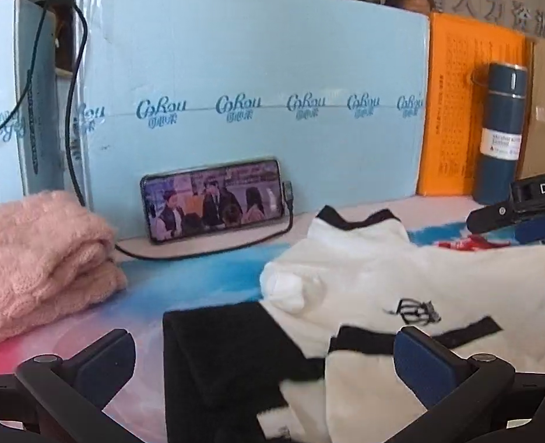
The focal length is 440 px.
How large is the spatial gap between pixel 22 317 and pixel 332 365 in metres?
0.226

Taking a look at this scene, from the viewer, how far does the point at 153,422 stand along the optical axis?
22.3 centimetres

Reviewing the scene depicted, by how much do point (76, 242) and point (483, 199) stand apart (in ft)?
1.946

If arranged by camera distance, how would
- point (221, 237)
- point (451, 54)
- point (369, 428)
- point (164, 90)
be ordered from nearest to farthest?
point (369, 428) → point (164, 90) → point (221, 237) → point (451, 54)

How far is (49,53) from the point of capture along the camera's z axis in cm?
48.7

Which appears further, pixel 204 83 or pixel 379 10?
pixel 379 10

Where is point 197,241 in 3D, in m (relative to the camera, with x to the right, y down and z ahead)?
(-0.084, 0.022, 0.479)

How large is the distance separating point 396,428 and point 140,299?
0.766ft

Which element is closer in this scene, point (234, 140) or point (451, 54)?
point (234, 140)

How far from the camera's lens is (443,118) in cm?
63.3

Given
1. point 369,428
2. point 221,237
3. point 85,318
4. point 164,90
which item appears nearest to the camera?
point 369,428

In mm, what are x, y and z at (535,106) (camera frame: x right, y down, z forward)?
(447, -196, 624)

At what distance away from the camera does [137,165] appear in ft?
1.479

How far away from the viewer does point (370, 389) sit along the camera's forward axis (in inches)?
9.74

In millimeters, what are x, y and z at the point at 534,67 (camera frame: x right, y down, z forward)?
(442, -260, 605)

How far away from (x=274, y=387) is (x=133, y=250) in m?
0.256

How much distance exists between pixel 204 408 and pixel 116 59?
348mm

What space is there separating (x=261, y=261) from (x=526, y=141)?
0.530m

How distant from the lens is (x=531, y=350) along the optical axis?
275 millimetres

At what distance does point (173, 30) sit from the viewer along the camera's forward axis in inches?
16.61

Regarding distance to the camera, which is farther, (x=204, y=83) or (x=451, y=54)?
(x=451, y=54)

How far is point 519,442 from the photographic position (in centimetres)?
5.8

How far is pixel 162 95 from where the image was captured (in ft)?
1.443
